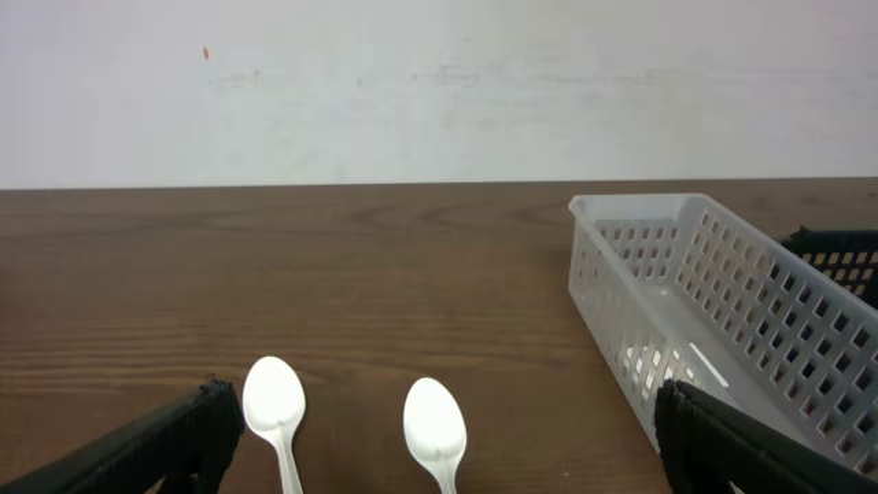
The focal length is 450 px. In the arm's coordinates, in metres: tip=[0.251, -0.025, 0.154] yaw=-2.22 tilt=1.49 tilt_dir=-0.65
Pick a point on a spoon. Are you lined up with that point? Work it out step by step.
Spoon: at (434, 427)
Spot straight below the gripper: below the picture
Offset right in the picture ≈ 0.002 m
Offset up in the picture ≈ 0.116 m
Picture right, in the arm's axes = (cos(yaw), sin(yaw)) = (cos(-2.22), sin(-2.22)) = (-0.605, -0.797)
Picture up, in the arm's axes = (-sin(yaw), cos(yaw)) = (0.797, -0.605)
Move = offset right · picture right + offset up · picture up = 0.002 · (-0.605, -0.797) + 0.116 · (0.797, -0.605) = (0.091, -0.072) m
New position = tip + move = (0.251, -0.025) + (0.091, -0.072) = (0.342, -0.097) m
Length of the move = √(0.091² + (-0.072)²) = 0.116 m
Lined up (within 0.02 m)? 0.116 ≥ 0.02, so no
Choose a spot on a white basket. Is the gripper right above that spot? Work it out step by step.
White basket: at (711, 313)
Spot straight below the gripper: below the picture
Offset right in the picture ≈ 0.235 m
Offset up in the picture ≈ 0.230 m
Picture right, in the arm's axes = (cos(yaw), sin(yaw)) = (cos(-2.22), sin(-2.22)) = (-0.605, -0.797)
Picture up, in the arm's axes = (-sin(yaw), cos(yaw)) = (0.797, -0.605)
Move = offset right · picture right + offset up · picture up = 0.235 · (-0.605, -0.797) + 0.230 · (0.797, -0.605) = (0.041, -0.326) m
New position = tip + move = (0.251, -0.025) + (0.041, -0.326) = (0.292, -0.351) m
Length of the move = √(0.041² + (-0.326)²) = 0.329 m
Lined up (within 0.02 m)? 0.329 ≥ 0.02, so no
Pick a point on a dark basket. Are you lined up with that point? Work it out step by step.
Dark basket: at (840, 253)
Spot straight below the gripper: below the picture
Offset right in the picture ≈ 0.323 m
Offset up in the picture ≈ 0.238 m
Picture right, in the arm's axes = (cos(yaw), sin(yaw)) = (cos(-2.22), sin(-2.22)) = (-0.605, -0.797)
Picture up, in the arm's axes = (-sin(yaw), cos(yaw)) = (0.797, -0.605)
Move = offset right · picture right + offset up · picture up = 0.323 · (-0.605, -0.797) + 0.238 · (0.797, -0.605) = (-0.006, -0.401) m
New position = tip + move = (0.251, -0.025) + (-0.006, -0.401) = (0.245, -0.426) m
Length of the move = √((-0.006)² + (-0.401)²) = 0.401 m
Lined up (within 0.02 m)? 0.401 ≥ 0.02, so no
